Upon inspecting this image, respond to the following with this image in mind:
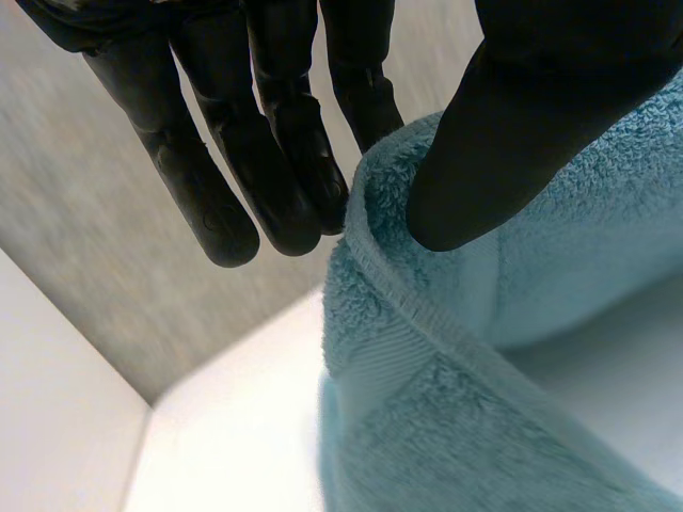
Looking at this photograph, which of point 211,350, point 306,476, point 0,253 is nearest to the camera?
point 306,476

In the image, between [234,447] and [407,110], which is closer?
[234,447]

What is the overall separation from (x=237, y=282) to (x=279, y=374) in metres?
0.191

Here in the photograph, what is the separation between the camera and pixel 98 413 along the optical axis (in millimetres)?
548

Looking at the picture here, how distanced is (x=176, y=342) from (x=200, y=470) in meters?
0.268

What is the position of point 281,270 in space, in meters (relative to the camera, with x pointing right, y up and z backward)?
(-0.103, -0.018, -0.706)

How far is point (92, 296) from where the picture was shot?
64.4cm

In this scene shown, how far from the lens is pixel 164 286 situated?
66.7 cm

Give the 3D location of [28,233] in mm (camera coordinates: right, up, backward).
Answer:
(-457, 39, -604)

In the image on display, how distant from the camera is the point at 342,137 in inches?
26.78

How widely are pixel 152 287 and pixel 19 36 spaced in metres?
0.378

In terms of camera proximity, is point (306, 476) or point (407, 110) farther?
point (407, 110)

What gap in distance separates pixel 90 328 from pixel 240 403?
29.0cm

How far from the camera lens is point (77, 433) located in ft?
1.617

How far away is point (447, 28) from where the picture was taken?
681mm

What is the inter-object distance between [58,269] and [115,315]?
0.106 m

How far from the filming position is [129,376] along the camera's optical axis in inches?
26.78

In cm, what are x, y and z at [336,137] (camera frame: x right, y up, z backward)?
(-0.9, 19.9, -67.8)

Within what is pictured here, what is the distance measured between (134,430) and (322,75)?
0.597 m

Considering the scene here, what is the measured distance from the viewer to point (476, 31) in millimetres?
696

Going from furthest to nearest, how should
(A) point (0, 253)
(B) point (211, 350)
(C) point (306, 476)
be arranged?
(B) point (211, 350) > (A) point (0, 253) > (C) point (306, 476)

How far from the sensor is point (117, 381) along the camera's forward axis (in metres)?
0.632
